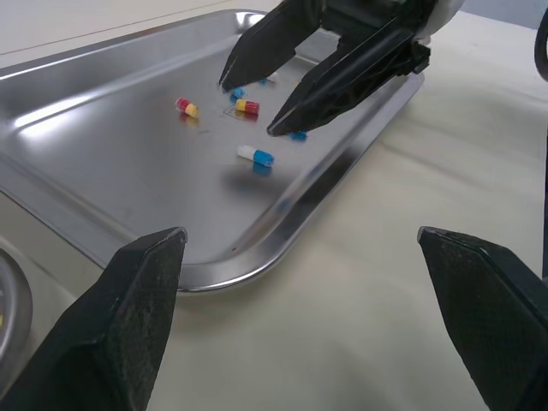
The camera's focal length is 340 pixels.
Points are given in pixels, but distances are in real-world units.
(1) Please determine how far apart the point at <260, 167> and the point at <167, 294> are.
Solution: Approximately 12.7 centimeters
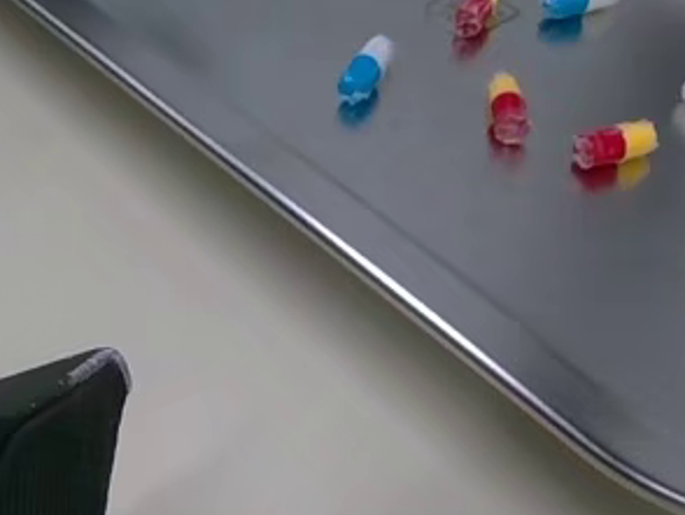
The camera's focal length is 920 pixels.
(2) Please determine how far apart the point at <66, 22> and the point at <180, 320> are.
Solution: Approximately 7.5 centimeters
